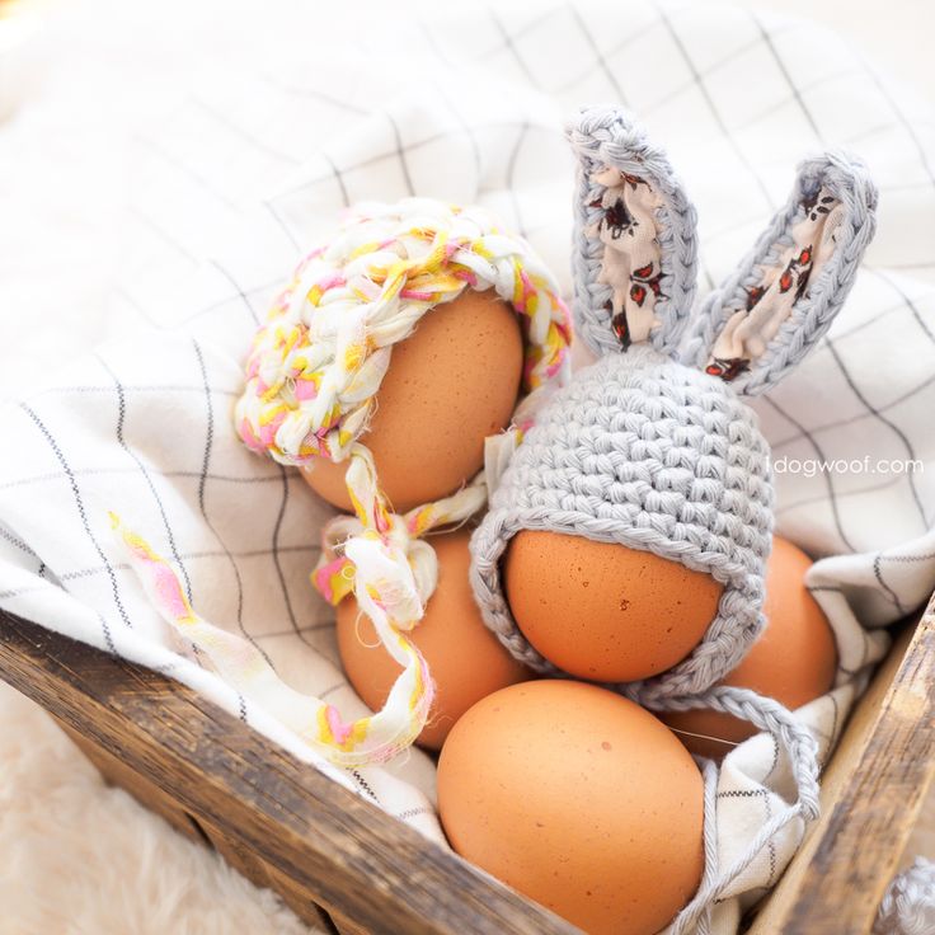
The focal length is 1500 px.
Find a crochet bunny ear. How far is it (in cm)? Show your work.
Location: (628, 236)
Edge pixels: (610, 107), (643, 341)
Size in the image = sqrt((643 - 610)^2 + (341 - 107)^2) = 236 px
True size: about 4.6 cm
Depth = focal length * true size / size in the image = 1500 * 4.6 / 236 = 29.2 cm
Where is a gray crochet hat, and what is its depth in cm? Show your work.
Location: (675, 388)
Edge pixels: (619, 687), (802, 164)
Size in the image = sqrt((802 - 619)^2 + (687 - 164)^2) = 554 px
True size: about 10.7 cm
Depth = focal length * true size / size in the image = 1500 * 10.7 / 554 = 29.0 cm
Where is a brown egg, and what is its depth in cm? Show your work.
Location: (771, 658)
Edge pixels: (710, 755), (809, 559)
Size in the image = sqrt((809 - 710)^2 + (755 - 559)^2) = 220 px
True size: about 4.5 cm
Depth = focal length * true size / size in the image = 1500 * 4.5 / 220 = 30.7 cm
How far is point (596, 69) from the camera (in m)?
0.43
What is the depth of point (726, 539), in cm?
28.2
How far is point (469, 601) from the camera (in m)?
0.31
